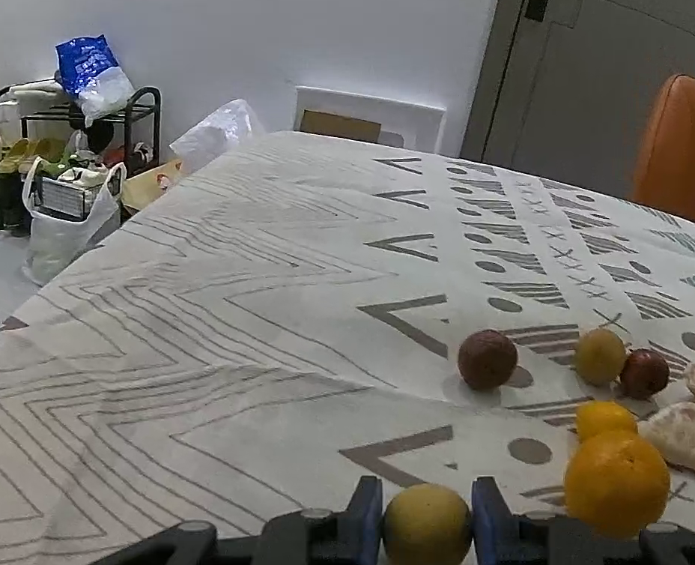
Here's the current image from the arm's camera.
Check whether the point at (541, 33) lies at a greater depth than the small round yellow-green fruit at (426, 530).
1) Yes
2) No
1) Yes
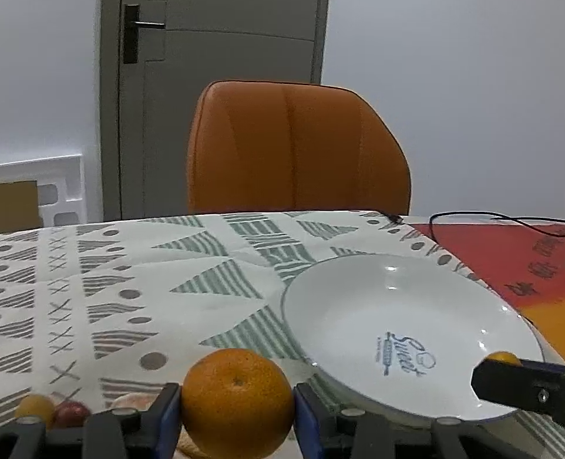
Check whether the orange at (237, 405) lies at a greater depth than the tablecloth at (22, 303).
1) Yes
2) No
2) No
